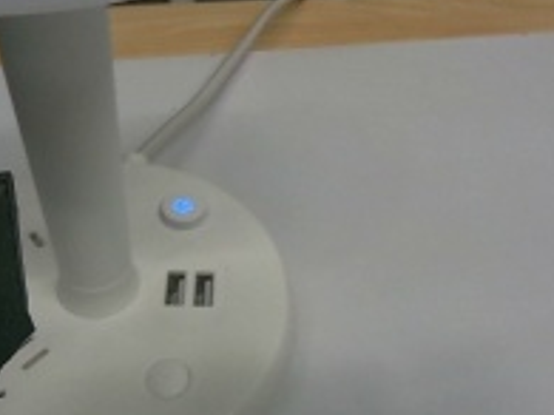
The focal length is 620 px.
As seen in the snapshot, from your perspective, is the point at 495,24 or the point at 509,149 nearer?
the point at 509,149

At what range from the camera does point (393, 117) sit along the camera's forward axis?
31.2 cm

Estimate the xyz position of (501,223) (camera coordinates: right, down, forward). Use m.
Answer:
(0.096, 0.006, 0.266)

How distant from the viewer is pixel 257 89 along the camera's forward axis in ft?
1.047

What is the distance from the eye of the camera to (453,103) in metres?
0.325

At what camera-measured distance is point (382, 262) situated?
245 millimetres

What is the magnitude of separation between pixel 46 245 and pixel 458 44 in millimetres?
276

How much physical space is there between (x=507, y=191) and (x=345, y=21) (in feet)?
0.610

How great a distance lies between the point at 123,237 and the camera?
169 mm

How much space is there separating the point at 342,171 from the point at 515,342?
0.334ft

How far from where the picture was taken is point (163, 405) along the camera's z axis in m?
0.165

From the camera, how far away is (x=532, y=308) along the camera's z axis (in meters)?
0.236

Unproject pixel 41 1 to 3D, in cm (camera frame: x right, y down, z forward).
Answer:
(-3.4, -3.0, 8.7)

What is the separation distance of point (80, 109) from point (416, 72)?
0.810ft

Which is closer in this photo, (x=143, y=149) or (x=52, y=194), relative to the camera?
(x=52, y=194)

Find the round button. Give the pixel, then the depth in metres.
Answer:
[183, 208], 0.211 metres

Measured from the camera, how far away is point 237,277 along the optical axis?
0.196 m

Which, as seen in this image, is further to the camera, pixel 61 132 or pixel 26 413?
pixel 26 413
